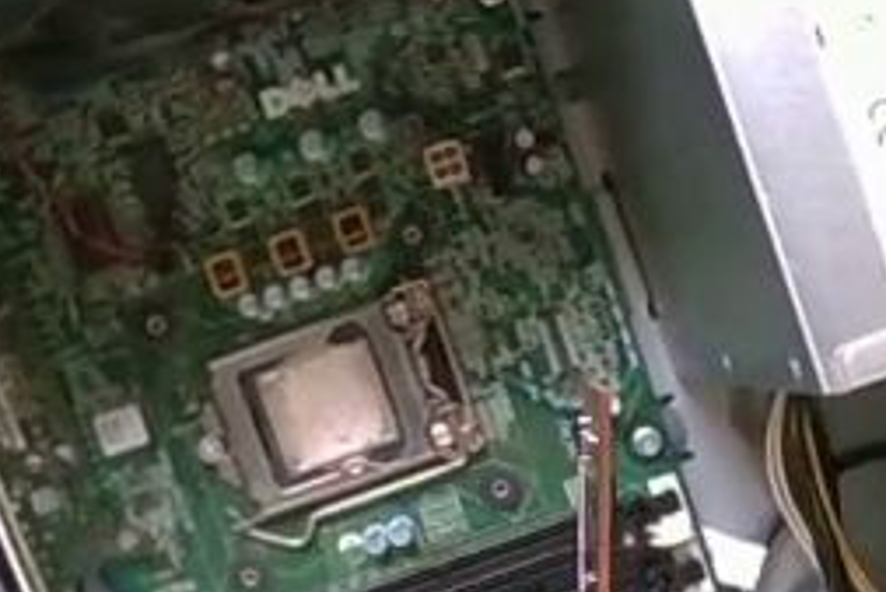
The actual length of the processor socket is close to 6.8cm.
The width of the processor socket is 4.7cm.
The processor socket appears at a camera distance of 38.4cm.
